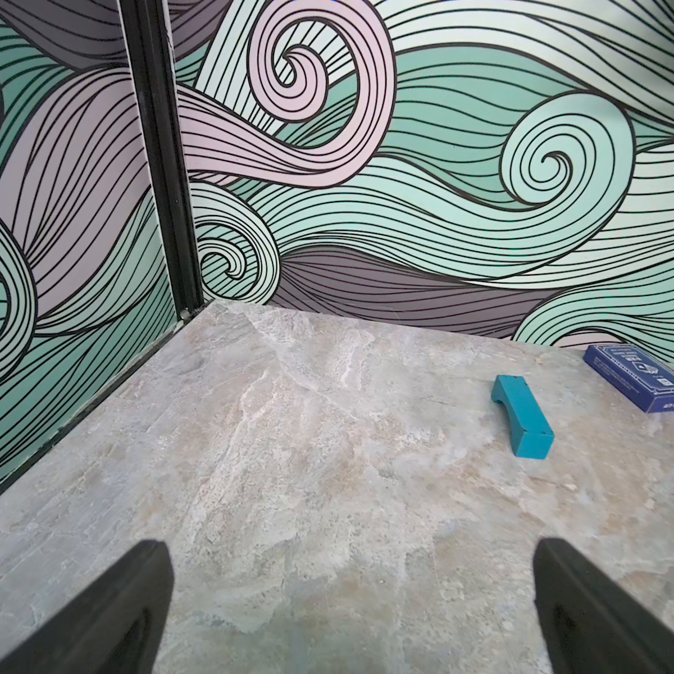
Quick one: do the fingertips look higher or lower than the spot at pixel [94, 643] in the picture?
higher

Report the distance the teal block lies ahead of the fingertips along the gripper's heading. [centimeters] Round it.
17 cm

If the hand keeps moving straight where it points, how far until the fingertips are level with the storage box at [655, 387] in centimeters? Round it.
24 cm

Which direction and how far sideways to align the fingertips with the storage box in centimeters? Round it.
right by 29 cm

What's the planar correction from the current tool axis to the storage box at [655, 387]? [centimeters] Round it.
right by 29 cm / down by 11 cm

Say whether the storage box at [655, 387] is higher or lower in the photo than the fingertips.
higher

